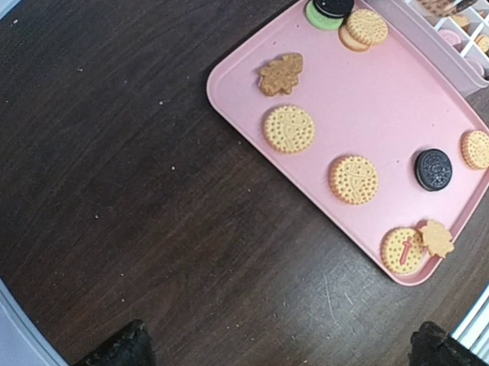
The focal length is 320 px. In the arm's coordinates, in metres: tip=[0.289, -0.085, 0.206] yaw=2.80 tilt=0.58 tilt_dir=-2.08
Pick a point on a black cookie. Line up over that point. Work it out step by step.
Black cookie: at (432, 166)
Spot straight below the gripper: (259, 267)
Gap right in the image ~ 0.181 m
Gap up in the image ~ 0.099 m
Image right, in the arm's axes = (cos(yaw), sin(yaw)) = (cos(2.80), sin(2.80)) = (-0.942, 0.335)
Image up, in the arm's axes = (-sin(yaw), cos(yaw)) = (-0.335, -0.942)
Move = gap right * image right + gap up * image up = 0.181 * (-0.942, 0.335) + 0.099 * (-0.335, -0.942) = (-0.204, -0.033) m
Goal = tip + move = (0.289, -0.085) + (-0.204, -0.033) = (0.085, -0.118) m
Distance to move = sqrt((-0.204)**2 + (-0.033)**2) = 0.207 m
Already lined up (within 0.02 m)? 0.207 >= 0.02, so no
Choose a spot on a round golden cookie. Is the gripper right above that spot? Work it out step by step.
Round golden cookie: at (288, 124)
Spot straight below the gripper: (259, 267)
Gap right in the image ~ 0.025 m
Gap up in the image ~ 0.134 m
Image right, in the arm's axes = (cos(yaw), sin(yaw)) = (cos(2.80), sin(2.80)) = (-0.942, 0.335)
Image up, in the arm's axes = (-sin(yaw), cos(yaw)) = (-0.335, -0.942)
Move = gap right * image right + gap up * image up = 0.025 * (-0.942, 0.335) + 0.134 * (-0.335, -0.942) = (-0.068, -0.118) m
Goal = tip + move = (0.289, -0.085) + (-0.068, -0.118) = (0.221, -0.203) m
Distance to move = sqrt((-0.068)**2 + (-0.118)**2) = 0.136 m
Lined up (within 0.02 m)? 0.136 >= 0.02, so no
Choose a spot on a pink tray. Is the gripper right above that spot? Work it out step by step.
Pink tray: at (379, 105)
Spot straight below the gripper: (259, 267)
Gap right in the image ~ 0.127 m
Gap up in the image ~ 0.166 m
Image right, in the arm's axes = (cos(yaw), sin(yaw)) = (cos(2.80), sin(2.80)) = (-0.942, 0.335)
Image up, in the arm's axes = (-sin(yaw), cos(yaw)) = (-0.335, -0.942)
Move = gap right * image right + gap up * image up = 0.127 * (-0.942, 0.335) + 0.166 * (-0.335, -0.942) = (-0.175, -0.114) m
Goal = tip + move = (0.289, -0.085) + (-0.175, -0.114) = (0.114, -0.199) m
Distance to move = sqrt((-0.175)**2 + (-0.114)**2) = 0.209 m
Lined up (within 0.02 m)? 0.209 >= 0.02, so no
